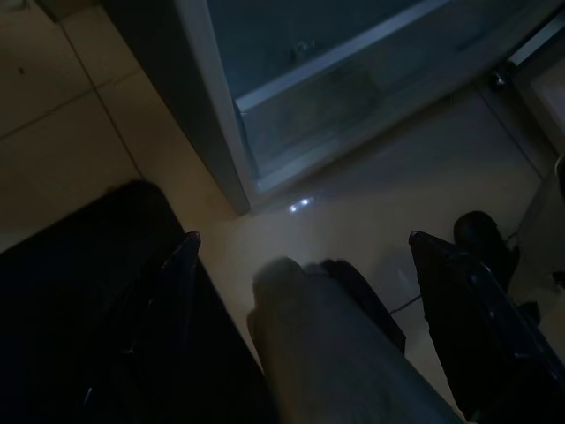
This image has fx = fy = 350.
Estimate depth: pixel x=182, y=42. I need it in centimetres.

15.3 cm.

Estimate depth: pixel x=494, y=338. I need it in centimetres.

6.8 cm.

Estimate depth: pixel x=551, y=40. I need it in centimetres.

50.9 cm.

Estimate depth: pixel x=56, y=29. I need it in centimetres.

64.4 cm.

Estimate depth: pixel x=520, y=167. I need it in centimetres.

60.6 cm.

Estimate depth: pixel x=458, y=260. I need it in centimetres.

8.6 cm.

